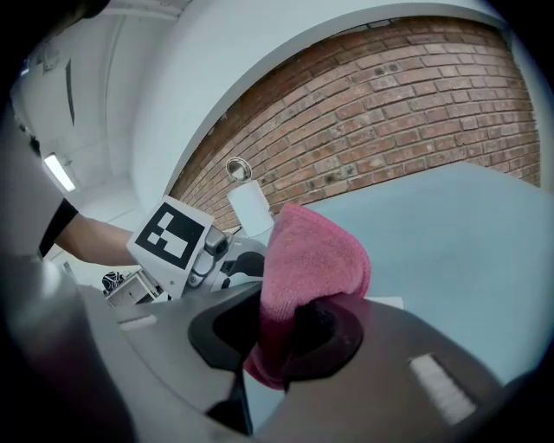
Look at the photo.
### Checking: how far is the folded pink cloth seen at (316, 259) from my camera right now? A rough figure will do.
0.09m.

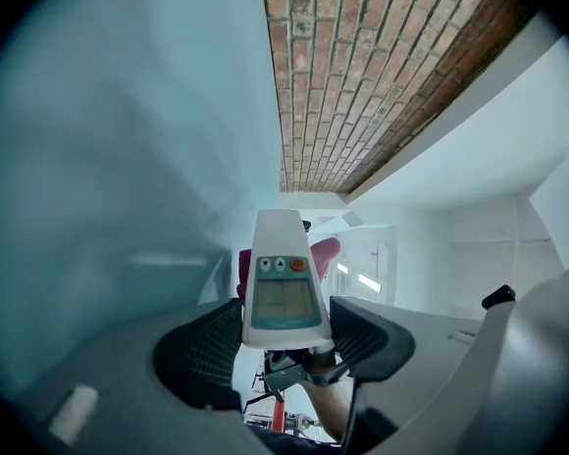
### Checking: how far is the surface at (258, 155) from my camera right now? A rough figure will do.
0.31m.

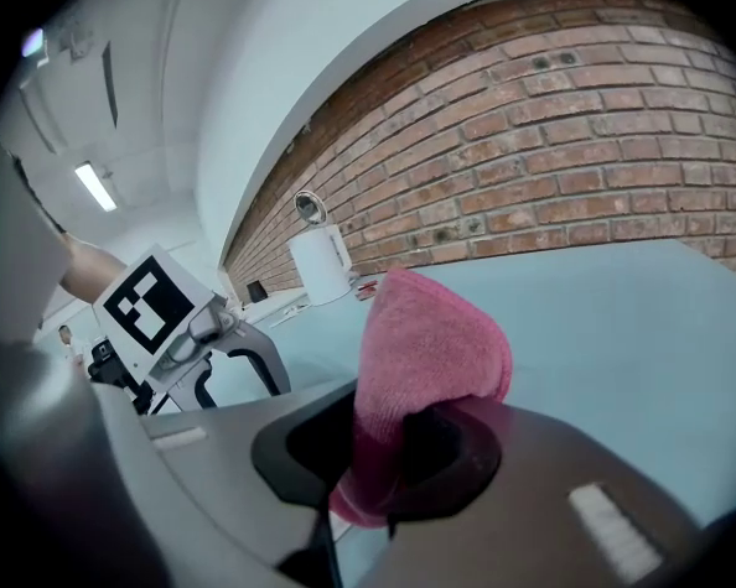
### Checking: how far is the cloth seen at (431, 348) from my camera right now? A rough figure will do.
0.08m.

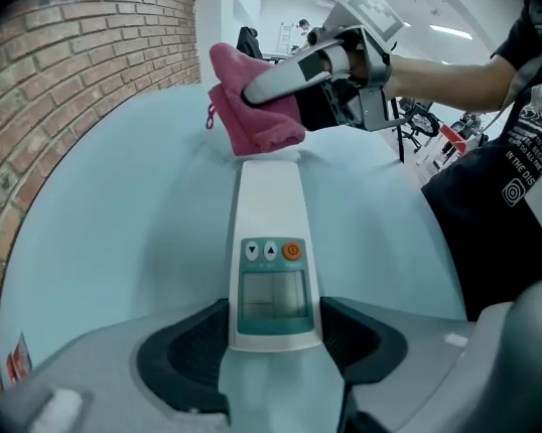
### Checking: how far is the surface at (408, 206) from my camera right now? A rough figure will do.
0.17m.

